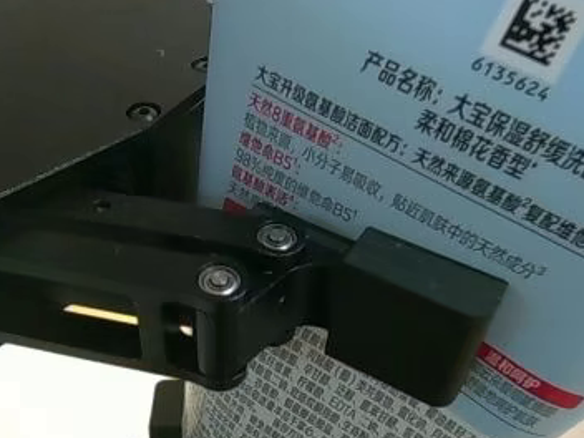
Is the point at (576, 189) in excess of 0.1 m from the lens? nope
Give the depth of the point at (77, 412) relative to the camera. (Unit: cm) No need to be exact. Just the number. 41
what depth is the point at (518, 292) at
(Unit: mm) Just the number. 78
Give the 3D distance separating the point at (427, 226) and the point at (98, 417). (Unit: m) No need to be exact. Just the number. 0.39
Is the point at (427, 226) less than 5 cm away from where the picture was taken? nope
